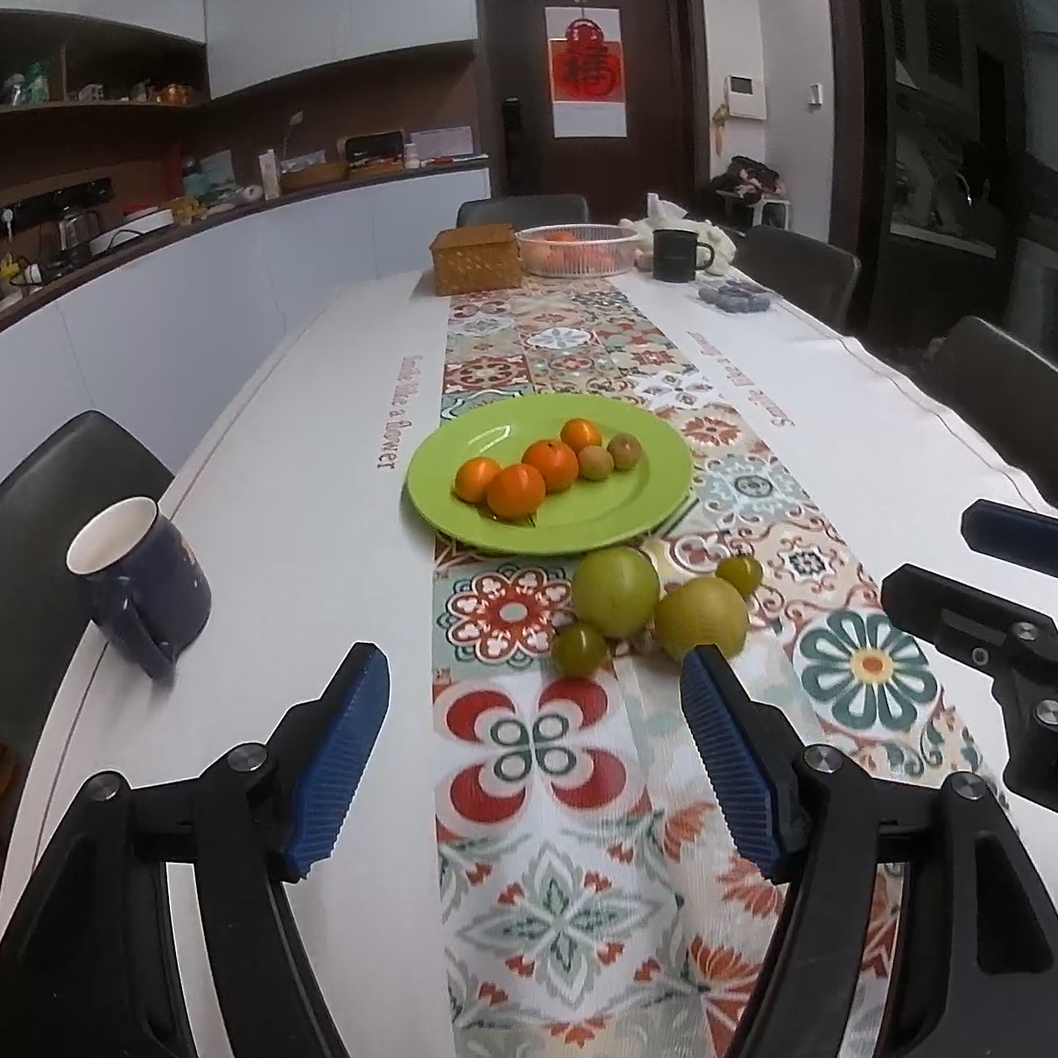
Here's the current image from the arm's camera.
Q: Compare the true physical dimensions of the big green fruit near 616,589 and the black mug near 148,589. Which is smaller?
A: The big green fruit
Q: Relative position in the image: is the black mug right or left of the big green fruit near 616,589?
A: Left
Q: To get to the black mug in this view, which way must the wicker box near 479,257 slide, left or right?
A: Left
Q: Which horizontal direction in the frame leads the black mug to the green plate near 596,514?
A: Right
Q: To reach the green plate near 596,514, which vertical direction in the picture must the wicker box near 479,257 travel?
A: Down
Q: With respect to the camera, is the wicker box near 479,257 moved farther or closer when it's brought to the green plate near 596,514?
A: Closer
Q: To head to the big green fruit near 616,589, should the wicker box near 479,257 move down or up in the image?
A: Down
